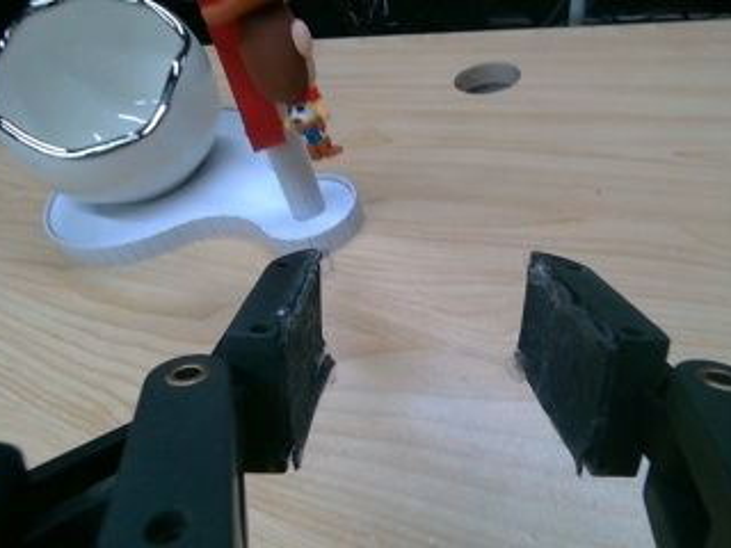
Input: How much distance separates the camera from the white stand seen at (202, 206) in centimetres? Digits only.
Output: 31.5
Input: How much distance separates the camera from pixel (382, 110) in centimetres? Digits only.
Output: 37.3
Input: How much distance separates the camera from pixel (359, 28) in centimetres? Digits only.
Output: 168.8
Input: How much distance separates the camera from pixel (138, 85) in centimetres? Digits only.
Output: 35.7
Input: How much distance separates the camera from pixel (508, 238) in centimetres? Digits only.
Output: 25.2
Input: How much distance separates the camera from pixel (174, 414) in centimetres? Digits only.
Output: 6.3
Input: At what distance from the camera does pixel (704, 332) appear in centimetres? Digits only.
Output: 19.2
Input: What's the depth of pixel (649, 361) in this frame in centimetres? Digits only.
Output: 7.2
